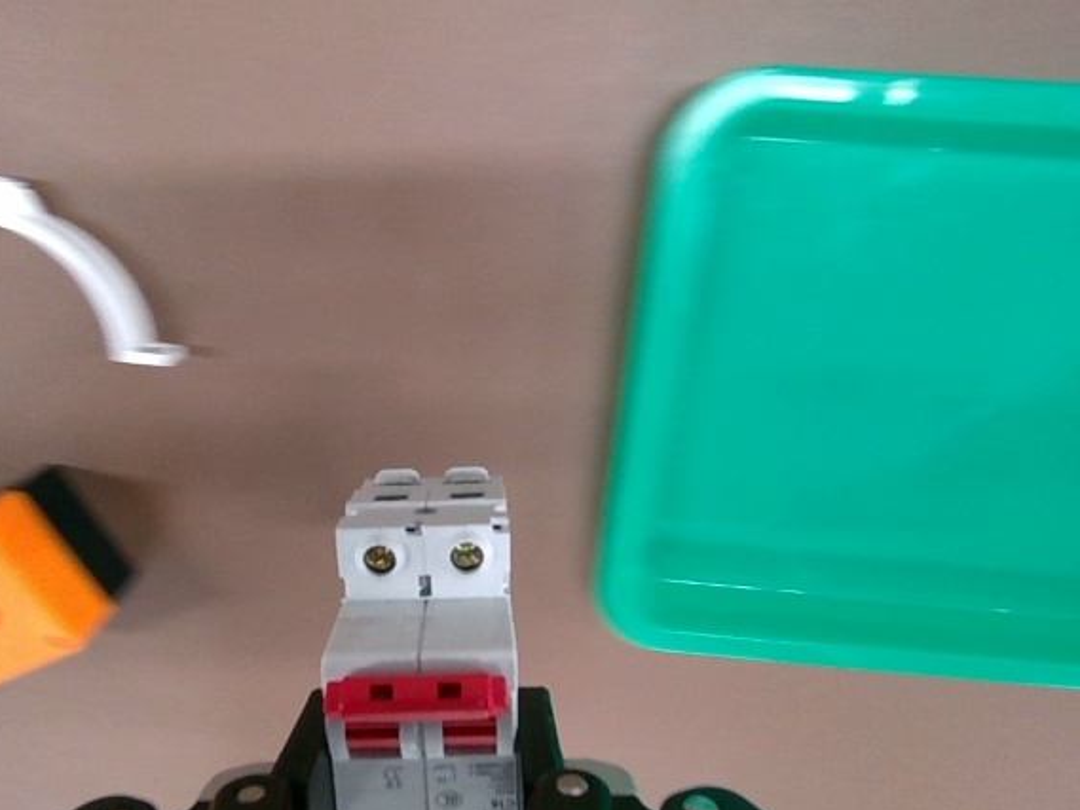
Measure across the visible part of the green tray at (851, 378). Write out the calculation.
Physical size ≈ 27.0 cm
Edge pixels: (835, 667), (867, 72)
Size in the image = √((867 - 835)² + (667 - 72)²) = 596 px
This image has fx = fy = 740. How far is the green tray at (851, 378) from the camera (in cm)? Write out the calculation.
Distance from the camera = focal length × physical size / size in the image = 740 × 27.0 / 596 = 33.5 cm
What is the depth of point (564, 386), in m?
0.347
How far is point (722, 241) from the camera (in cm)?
31.6
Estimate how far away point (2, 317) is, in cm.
35.0
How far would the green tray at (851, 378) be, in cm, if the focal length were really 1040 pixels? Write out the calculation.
Distance from the camera = focal length × physical size / size in the image = 1040 × 27.0 / 596 = 47.1 cm
